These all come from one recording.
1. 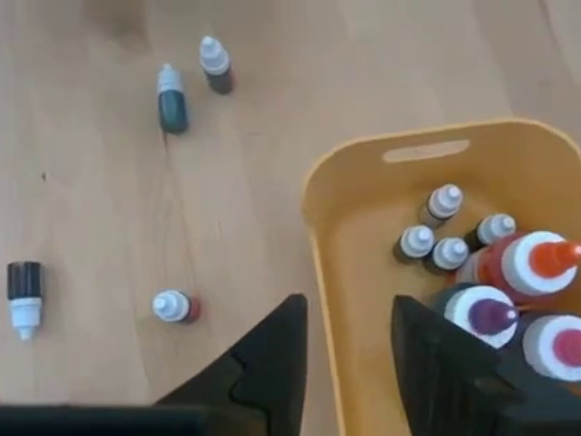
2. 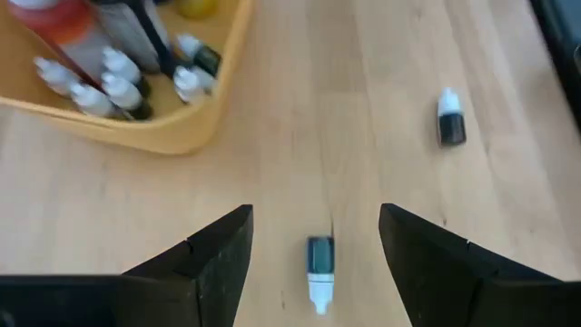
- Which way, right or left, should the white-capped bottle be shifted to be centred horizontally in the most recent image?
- right
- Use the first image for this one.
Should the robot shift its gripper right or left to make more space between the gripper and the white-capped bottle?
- left
